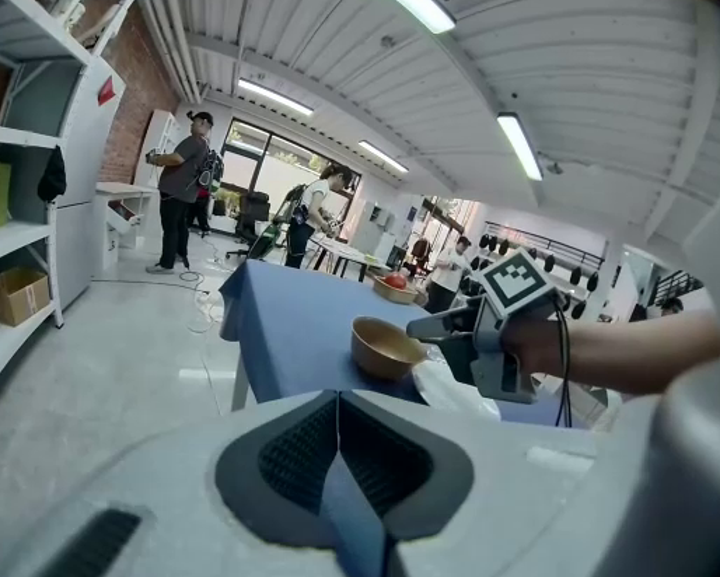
(1) What's the as-the-crow-flies distance from the tan bowl at (388,348) to pixel (362,202)?
(A) 2.96m
(B) 5.59m
Solution: B
(2) In terms of depth, which comes first from the camera: the tan bowl at (388,348) or pixel (362,202)?
(A) the tan bowl at (388,348)
(B) pixel (362,202)
Solution: A
(3) Could you estimate how far pixel (377,199) is from the camera?
(A) 10.18m
(B) 34.61m
(C) 5.52m
(D) 18.77m
Solution: C
(4) Tell me how far into the scene pixel (392,115) sits, measured from the camera.
(A) 2.75m
(B) 4.71m
Solution: A
(5) How far away does pixel (240,139) sit from the point where this was shot?
(A) 6.99m
(B) 13.65m
(C) 3.57m
Solution: C
(6) Pixel (408,315) is how far from pixel (377,199)?
(A) 5.50m
(B) 2.89m
(C) 10.48m
Solution: A
(7) Which one is closer up, pixel (287,118) or pixel (408,315)?
(A) pixel (408,315)
(B) pixel (287,118)
Solution: A
(8) how far is pixel (287,118) from pixel (392,248) in real life
(A) 4.41m
(B) 3.11m
(C) 6.26m
Solution: A
